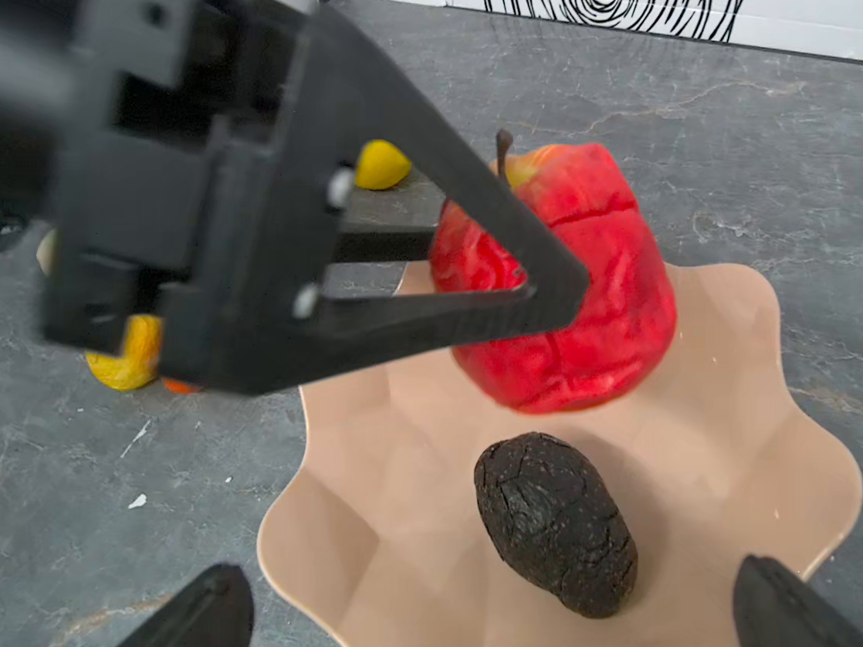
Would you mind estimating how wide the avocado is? About 0.053 meters, judging by the image.
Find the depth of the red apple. 0.135 meters from the camera.
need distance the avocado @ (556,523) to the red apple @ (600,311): Roughly 0.112 meters.
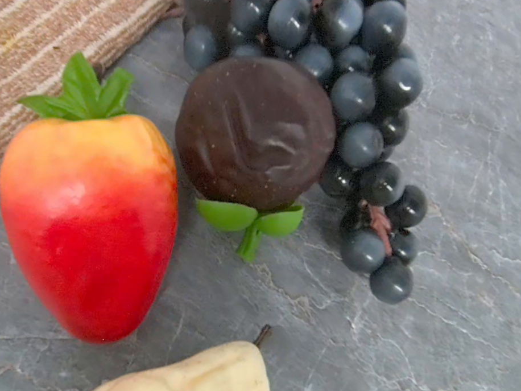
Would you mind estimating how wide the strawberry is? About 0.056 meters, judging by the image.
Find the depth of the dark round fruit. 0.128 meters from the camera.
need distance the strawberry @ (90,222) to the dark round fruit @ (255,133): Roughly 0.059 meters.
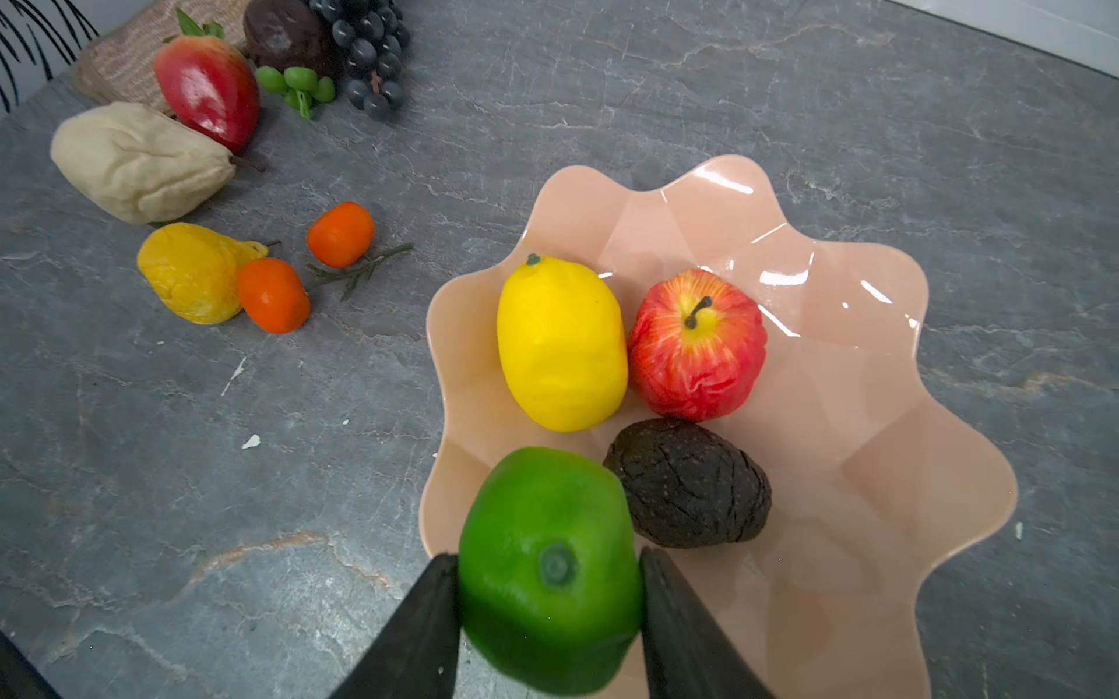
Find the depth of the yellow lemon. 0.164 meters from the camera.
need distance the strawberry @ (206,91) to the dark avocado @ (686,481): Roughly 0.393 meters.
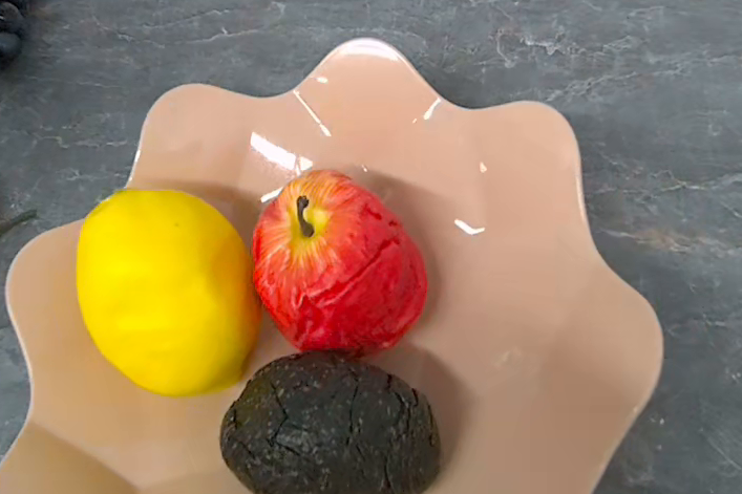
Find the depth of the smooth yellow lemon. 0.266 meters from the camera.
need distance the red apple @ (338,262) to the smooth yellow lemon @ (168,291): Roughly 0.065 meters.
